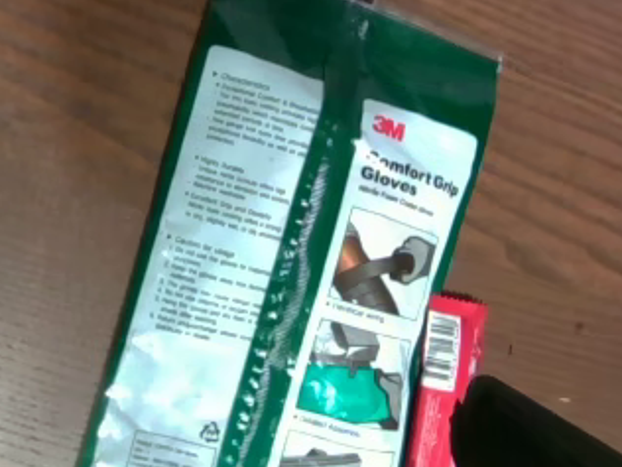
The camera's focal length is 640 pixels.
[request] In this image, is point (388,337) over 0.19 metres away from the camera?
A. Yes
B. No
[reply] A.
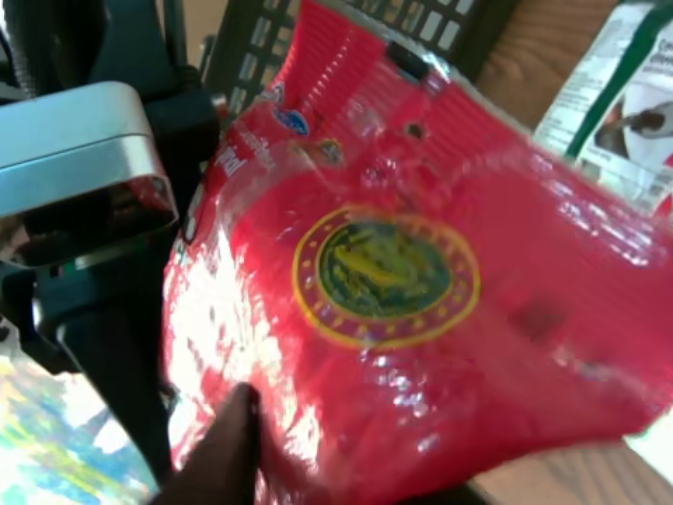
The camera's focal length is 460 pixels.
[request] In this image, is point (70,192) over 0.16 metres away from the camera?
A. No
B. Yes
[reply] A.
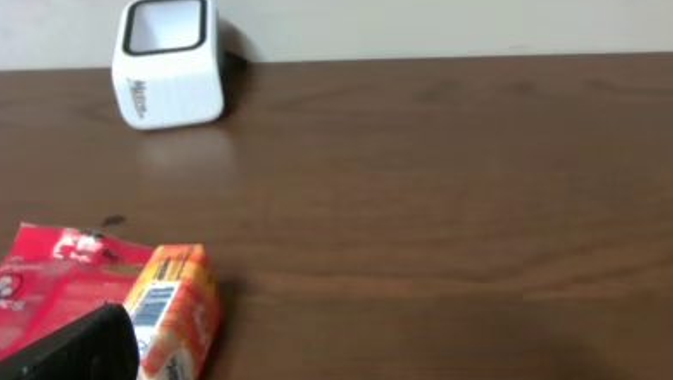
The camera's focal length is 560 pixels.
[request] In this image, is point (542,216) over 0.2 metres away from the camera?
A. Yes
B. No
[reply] A.
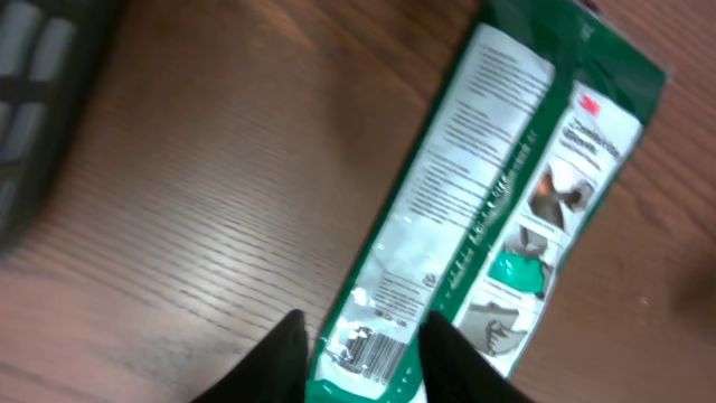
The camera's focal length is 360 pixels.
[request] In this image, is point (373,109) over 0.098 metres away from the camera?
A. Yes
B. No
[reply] A.
